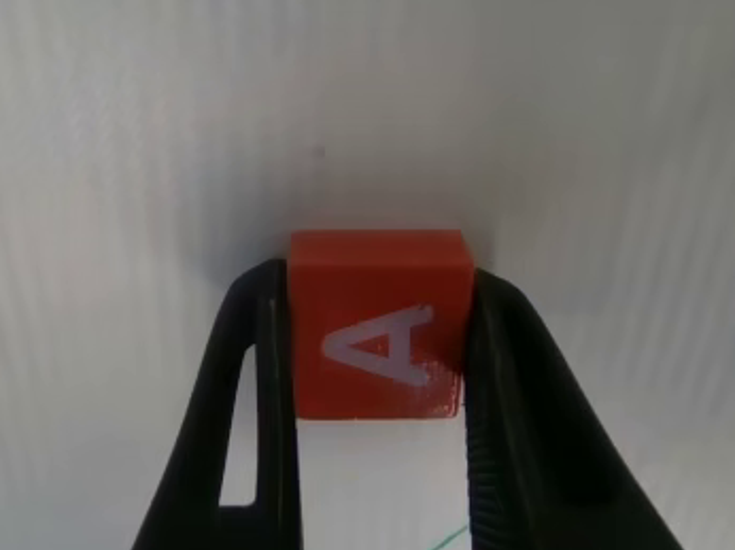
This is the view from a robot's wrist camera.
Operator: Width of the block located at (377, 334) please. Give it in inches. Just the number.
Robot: 1.1
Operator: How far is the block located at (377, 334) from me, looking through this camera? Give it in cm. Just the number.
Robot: 10.9
